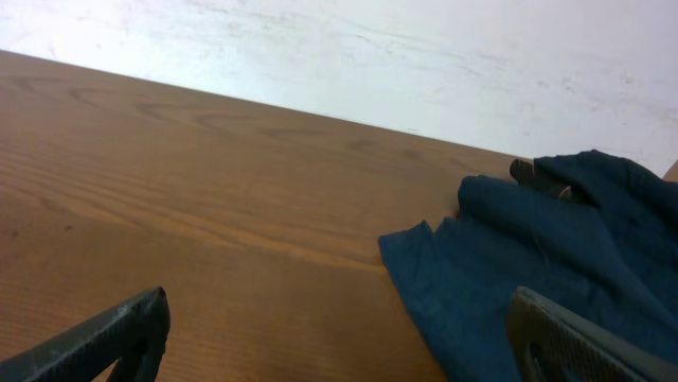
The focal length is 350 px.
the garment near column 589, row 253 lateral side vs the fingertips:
right
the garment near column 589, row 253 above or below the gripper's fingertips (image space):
above
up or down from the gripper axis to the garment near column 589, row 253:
down
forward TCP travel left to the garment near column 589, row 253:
18.5 centimetres
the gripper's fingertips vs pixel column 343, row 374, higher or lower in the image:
higher
